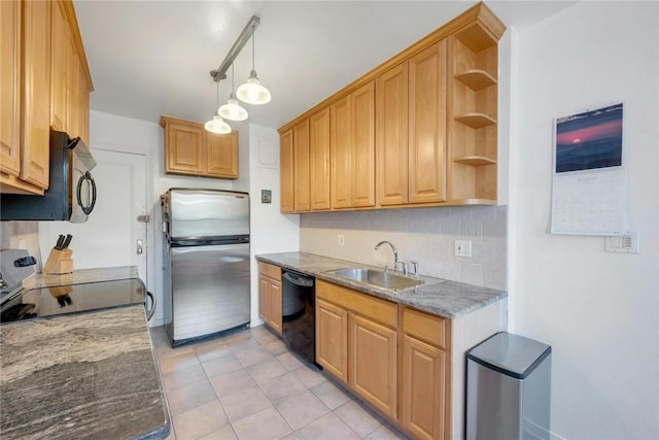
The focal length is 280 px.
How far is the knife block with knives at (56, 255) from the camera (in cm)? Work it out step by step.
Edges: (60, 234), (60, 274)
True span ≈ 31.3 cm
Span in the image = 274 − 234 = 40 px
Depth = focal length × true span / span in the image = 280 × 31.3 / 40 = 219.1 cm
